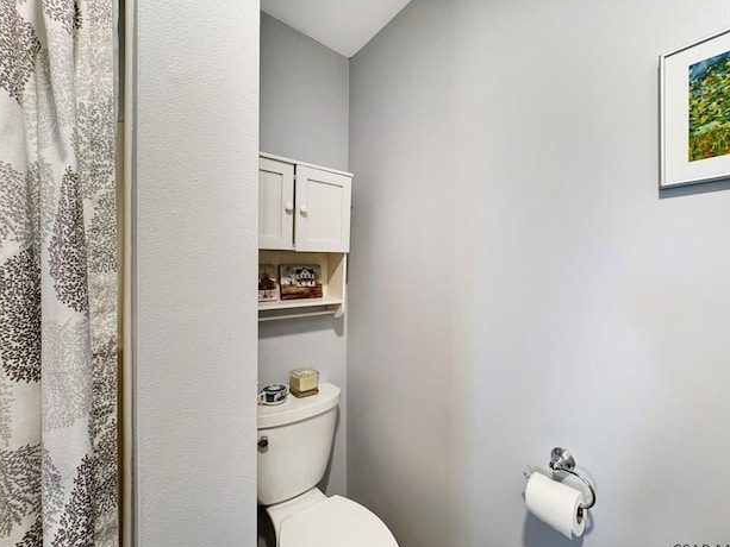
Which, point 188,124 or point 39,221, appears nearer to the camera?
point 39,221

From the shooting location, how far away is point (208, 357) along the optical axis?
26.4 inches

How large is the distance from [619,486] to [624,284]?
484 millimetres

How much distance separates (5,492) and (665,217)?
1344 mm

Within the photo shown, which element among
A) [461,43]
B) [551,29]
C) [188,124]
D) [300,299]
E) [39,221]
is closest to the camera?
[39,221]

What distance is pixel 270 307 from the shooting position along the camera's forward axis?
4.01 feet

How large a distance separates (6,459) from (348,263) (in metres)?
1.21

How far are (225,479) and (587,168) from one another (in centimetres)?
116

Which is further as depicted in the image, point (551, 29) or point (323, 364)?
point (323, 364)

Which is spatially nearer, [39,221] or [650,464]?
[39,221]

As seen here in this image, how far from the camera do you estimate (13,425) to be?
51 cm

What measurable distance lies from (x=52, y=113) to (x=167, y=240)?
26 centimetres

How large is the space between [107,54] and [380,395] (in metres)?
1.36

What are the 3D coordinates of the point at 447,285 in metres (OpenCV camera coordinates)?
(0.30, 0.05, 1.10)

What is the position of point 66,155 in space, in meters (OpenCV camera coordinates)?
(-0.51, -0.20, 0.53)

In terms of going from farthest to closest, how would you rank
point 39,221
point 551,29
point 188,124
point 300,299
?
point 300,299
point 551,29
point 188,124
point 39,221

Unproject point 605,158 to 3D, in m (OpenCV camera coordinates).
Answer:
(0.59, -0.28, 0.75)

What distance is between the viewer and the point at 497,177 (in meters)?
0.96

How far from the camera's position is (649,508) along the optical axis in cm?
68

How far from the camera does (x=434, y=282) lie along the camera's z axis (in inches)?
45.2

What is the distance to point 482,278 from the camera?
1.00 meters

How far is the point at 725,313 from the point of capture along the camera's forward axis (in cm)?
60

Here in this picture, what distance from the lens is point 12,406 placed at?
1.66 feet
